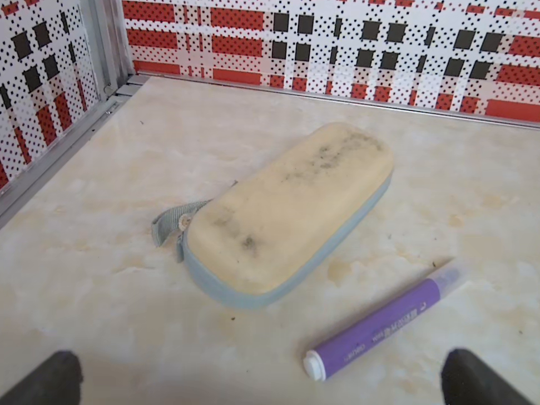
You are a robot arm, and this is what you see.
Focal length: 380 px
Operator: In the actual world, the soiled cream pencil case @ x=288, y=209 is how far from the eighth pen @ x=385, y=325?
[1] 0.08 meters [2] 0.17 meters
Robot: 1
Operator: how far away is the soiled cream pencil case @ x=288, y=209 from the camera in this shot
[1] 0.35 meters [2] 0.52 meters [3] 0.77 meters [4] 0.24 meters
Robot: 4
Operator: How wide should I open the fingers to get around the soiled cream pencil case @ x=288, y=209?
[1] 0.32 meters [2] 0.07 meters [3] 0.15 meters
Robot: 2
